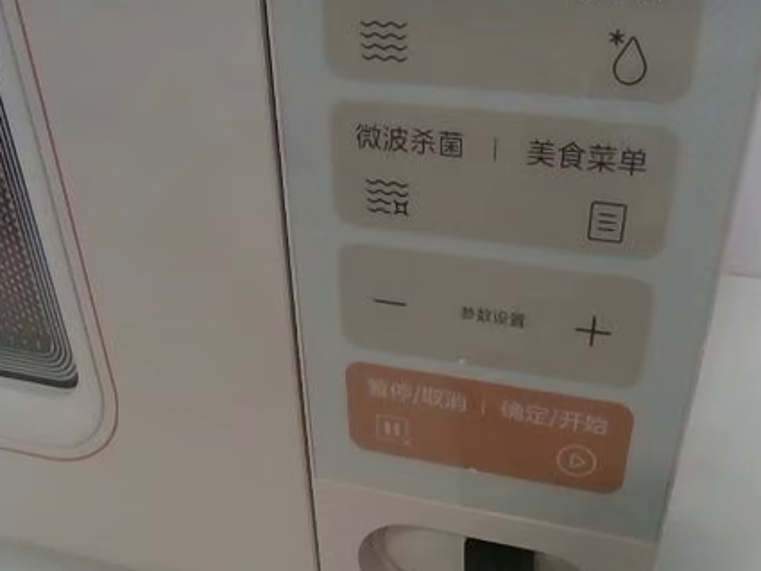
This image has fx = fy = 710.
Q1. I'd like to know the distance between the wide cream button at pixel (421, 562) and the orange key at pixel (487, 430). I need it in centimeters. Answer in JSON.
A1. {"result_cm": 5.6}

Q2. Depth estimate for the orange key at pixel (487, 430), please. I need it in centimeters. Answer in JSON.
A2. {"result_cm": 14.5}

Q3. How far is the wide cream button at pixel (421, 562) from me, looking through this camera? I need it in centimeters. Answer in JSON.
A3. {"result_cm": 18.0}

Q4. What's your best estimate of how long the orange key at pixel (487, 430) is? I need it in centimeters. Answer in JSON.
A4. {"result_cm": 5.9}

